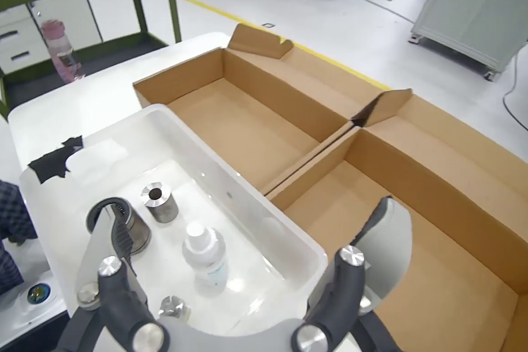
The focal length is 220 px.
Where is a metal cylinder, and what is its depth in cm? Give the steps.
Pixel: (157, 195)
Edge pixels: (150, 183), (169, 221)
Apparent size = √((169 - 150)² + (221 - 183)²) = 42 px
Real size ≈ 5.9 cm
Depth = focal length × real size / apparent size = 220 × 5.9 / 42 = 30.9 cm
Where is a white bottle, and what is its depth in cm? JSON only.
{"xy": [204, 245], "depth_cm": 18.0}
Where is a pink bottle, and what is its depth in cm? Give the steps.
Pixel: (67, 66)
Edge pixels: (50, 55), (71, 46)
Apparent size = √((71 - 50)² + (55 - 46)²) = 23 px
Real size ≈ 8.0 cm
Depth = focal length × real size / apparent size = 220 × 8.0 / 23 = 76.5 cm
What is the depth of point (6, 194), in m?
0.486
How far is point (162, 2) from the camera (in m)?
2.632
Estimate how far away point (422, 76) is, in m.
1.741
